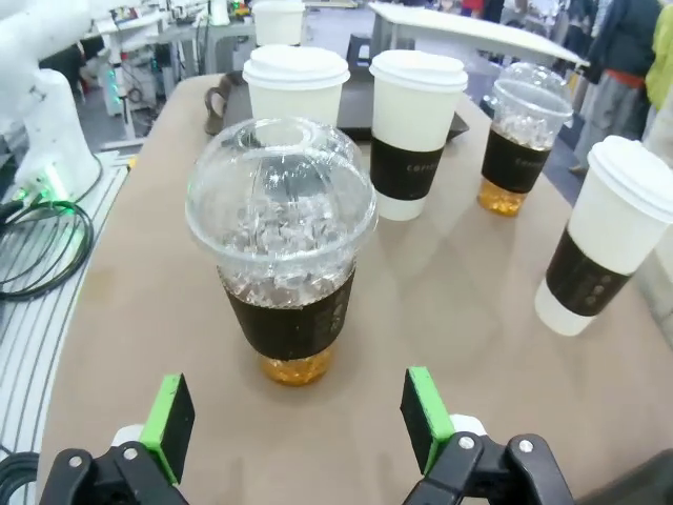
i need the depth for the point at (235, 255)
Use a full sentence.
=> The estimated depth of the point at (235, 255) from the camera is 14.6 cm.
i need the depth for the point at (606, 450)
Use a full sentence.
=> The estimated depth of the point at (606, 450) from the camera is 22.0 cm.
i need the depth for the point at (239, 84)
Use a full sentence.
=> The estimated depth of the point at (239, 84) from the camera is 66.1 cm.
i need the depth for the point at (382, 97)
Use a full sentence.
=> The estimated depth of the point at (382, 97) from the camera is 31.5 cm.
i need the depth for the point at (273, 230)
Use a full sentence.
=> The estimated depth of the point at (273, 230) from the camera is 14.6 cm.
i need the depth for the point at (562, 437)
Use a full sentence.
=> The estimated depth of the point at (562, 437) from the camera is 23.3 cm.
